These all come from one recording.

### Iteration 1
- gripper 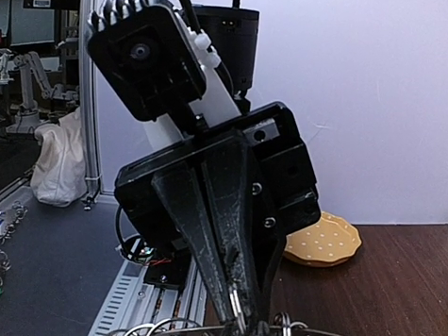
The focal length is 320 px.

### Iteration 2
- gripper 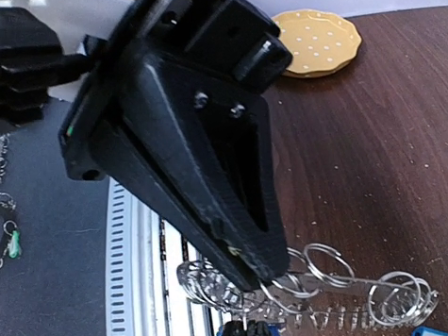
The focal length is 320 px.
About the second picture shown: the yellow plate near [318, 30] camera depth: 540 mm.
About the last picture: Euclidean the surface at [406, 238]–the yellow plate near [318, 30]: 404 mm.
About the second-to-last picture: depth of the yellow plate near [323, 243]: 607 mm.
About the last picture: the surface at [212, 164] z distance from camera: 97 mm.
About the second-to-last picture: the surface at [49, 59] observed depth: 5225 mm.
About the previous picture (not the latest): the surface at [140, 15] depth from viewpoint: 102 mm.
